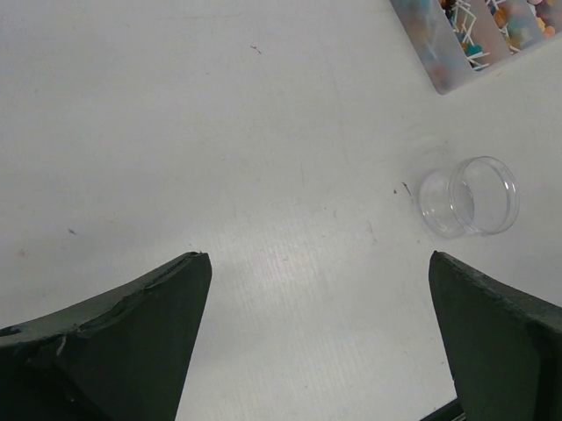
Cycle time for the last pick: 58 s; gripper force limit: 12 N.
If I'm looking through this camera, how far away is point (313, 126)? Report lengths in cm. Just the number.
39.0

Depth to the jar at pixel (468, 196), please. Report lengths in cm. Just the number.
43.2

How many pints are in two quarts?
Four pints

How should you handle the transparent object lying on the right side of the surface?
Grip it gently around its sides, since it could roll, slip or crack if squeezed too hard.

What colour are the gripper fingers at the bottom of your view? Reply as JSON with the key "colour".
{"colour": "black"}

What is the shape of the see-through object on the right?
A short cylinder

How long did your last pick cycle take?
The last pick cycle took 58 seconds.

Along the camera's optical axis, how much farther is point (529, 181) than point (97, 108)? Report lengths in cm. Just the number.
12.7

